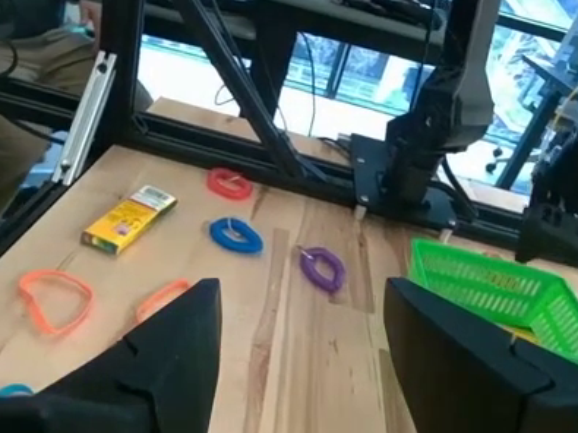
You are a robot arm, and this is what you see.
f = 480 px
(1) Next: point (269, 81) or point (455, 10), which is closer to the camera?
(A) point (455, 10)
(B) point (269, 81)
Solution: A
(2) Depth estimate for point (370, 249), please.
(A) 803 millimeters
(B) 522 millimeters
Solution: B
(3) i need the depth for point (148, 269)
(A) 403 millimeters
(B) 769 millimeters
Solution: A
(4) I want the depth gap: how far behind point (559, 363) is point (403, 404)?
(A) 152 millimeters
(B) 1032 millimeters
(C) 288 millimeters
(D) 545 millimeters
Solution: C
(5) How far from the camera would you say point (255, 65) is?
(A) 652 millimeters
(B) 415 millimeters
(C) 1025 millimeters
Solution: C
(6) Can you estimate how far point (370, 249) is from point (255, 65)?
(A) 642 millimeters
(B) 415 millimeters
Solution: A
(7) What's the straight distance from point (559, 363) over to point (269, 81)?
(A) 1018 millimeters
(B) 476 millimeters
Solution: A
